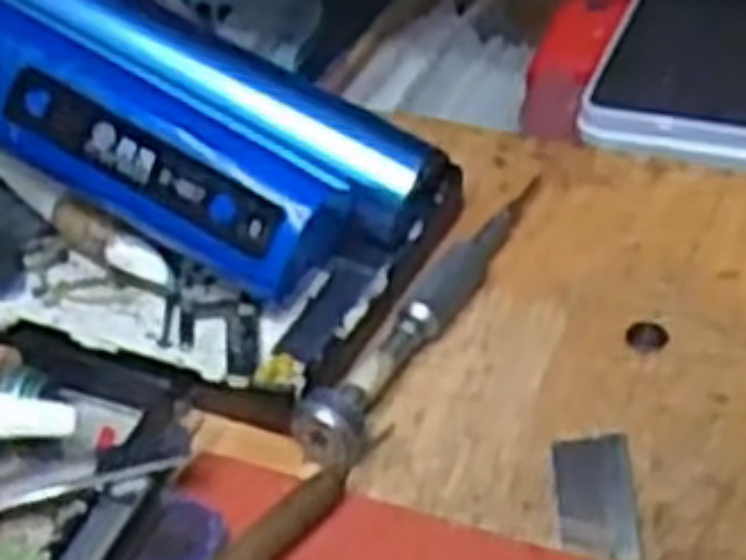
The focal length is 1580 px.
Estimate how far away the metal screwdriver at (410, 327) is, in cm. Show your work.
Edge pixels: (536, 174), (324, 466)
Physical size parallel to the image plane ≈ 9.6 cm
Size in the image = √((536 − 324)² + (466 − 174)²) = 361 px
Distance from the camera = focal length × physical size / size in the image = 1580 × 9.6 / 361 = 42.0 cm
